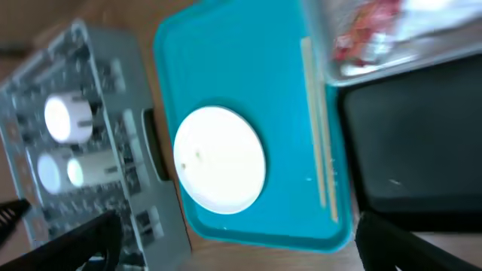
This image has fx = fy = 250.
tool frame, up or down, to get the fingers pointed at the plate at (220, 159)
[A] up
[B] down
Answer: [B] down
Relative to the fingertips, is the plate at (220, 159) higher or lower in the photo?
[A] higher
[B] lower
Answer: [A] higher
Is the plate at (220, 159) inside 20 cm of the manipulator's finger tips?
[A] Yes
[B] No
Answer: [B] No
